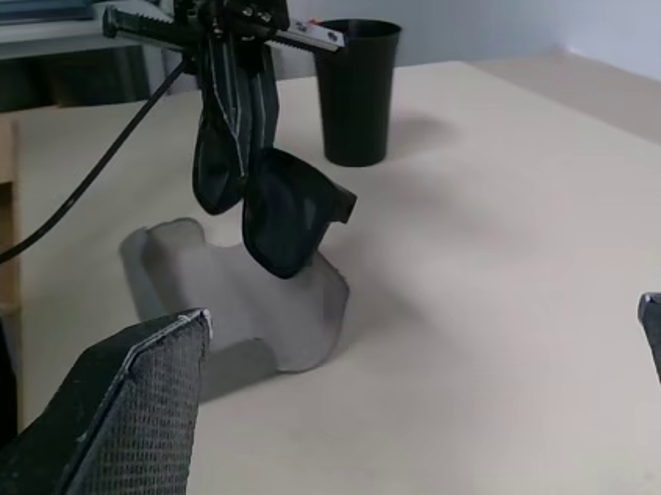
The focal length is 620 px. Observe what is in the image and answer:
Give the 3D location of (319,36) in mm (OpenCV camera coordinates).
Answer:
(-5, -115, 347)

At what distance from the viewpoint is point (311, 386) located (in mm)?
320

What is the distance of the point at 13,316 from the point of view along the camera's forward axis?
1.284ft

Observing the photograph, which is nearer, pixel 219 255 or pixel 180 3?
pixel 180 3

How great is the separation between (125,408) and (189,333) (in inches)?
0.97

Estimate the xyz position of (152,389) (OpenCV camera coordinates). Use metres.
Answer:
(-0.022, 0.018, 0.078)

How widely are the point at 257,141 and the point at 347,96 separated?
248 millimetres

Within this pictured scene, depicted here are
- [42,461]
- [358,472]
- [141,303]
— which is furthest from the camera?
[141,303]

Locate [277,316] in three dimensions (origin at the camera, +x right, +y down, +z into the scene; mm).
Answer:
(-31, 41, 376)

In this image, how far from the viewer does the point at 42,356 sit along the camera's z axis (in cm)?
35.3

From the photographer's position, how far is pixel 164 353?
3.28 inches

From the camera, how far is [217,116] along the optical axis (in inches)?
12.01

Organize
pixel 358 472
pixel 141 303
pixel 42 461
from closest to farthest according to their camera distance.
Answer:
pixel 42 461, pixel 358 472, pixel 141 303

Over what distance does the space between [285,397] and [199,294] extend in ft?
0.378

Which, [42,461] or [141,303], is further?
[141,303]

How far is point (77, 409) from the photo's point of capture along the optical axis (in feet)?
0.219

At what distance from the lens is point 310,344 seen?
349 mm

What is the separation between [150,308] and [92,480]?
329 mm

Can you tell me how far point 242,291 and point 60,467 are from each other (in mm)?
343

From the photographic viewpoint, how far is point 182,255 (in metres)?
0.443

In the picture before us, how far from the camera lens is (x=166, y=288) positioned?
40.1cm

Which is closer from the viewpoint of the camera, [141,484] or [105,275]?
[141,484]

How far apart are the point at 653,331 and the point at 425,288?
0.304 meters
